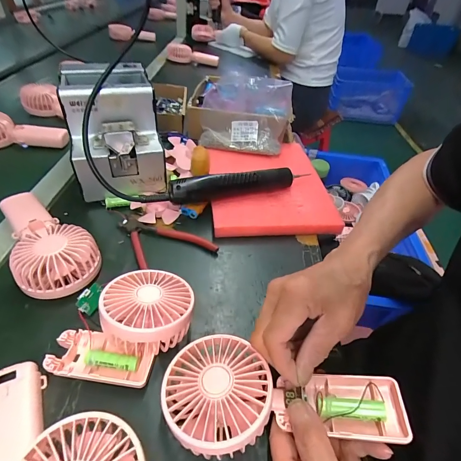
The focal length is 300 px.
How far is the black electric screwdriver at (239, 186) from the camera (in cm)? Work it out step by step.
Edges: (168, 193), (309, 174)
Actual size across the line of sight ≈ 22.4 cm
Apparent size = √((309 − 168)² + (193 − 174)²) = 142 px
Distance = focal length × actual size ÷ apparent size = 300 × 22.4 ÷ 142 = 47.3 cm
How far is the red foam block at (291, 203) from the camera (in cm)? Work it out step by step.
Edges: (212, 217), (341, 218)
Actual size across the line of sight ≈ 21.9 cm
Apparent size = √((341 − 212)² + (218 − 217)²) = 129 px
Distance = focal length × actual size ÷ apparent size = 300 × 21.9 ÷ 129 = 50.9 cm
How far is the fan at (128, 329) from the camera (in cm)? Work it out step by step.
Edges: (172, 273), (84, 380)
Actual size across the line of sight ≈ 13.9 cm
Apparent size = √((172 − 84)² + (380 − 273)²) = 139 px
Distance = focal length × actual size ÷ apparent size = 300 × 13.9 ÷ 139 = 30.0 cm
